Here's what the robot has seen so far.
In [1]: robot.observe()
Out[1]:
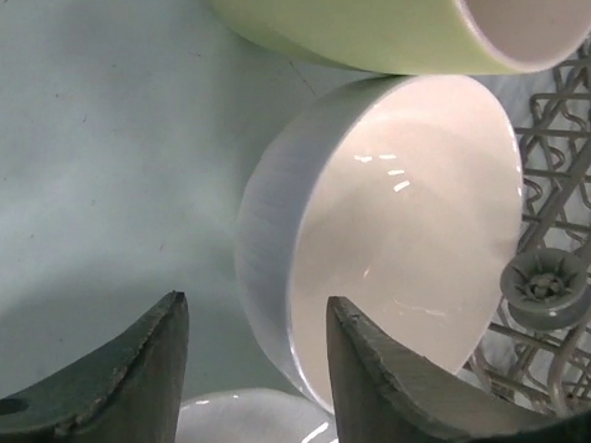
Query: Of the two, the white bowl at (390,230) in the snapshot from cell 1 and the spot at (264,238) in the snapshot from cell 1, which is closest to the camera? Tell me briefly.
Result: The nearer one is the spot at (264,238) in the snapshot from cell 1.
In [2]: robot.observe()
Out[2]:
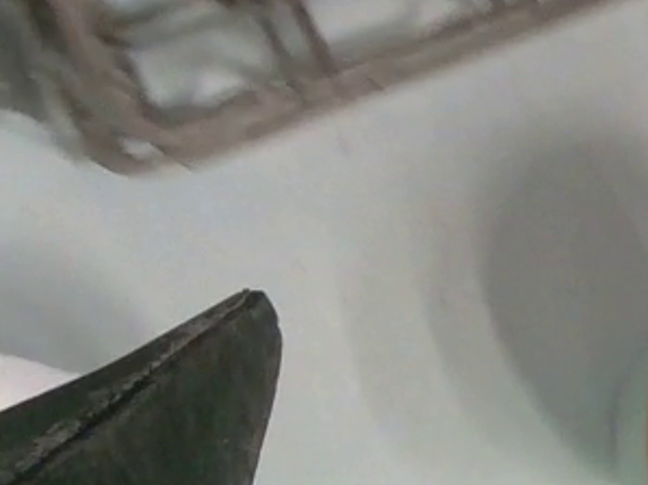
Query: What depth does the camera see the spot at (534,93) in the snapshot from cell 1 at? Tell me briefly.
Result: It's roughly 32.3 cm from the lens.
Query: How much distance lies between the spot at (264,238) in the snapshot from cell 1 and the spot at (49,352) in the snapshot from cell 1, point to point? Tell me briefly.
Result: I get 8.3 cm.
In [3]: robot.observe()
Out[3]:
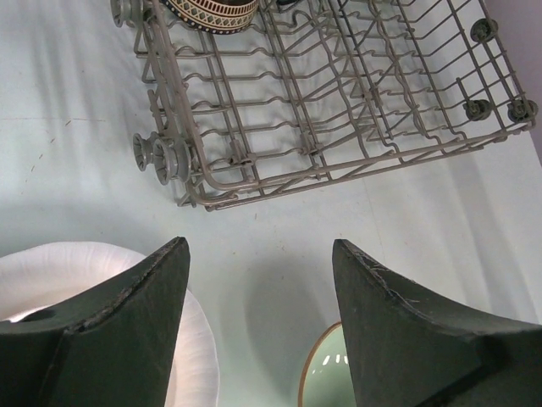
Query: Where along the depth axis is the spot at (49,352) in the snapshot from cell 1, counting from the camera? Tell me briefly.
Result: The depth is 16.7 cm.
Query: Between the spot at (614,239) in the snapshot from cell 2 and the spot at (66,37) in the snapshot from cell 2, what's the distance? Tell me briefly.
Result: Best guess: 20.1 cm.
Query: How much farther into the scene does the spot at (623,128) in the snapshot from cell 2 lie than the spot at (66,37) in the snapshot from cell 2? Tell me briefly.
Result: 7.2 cm, approximately.
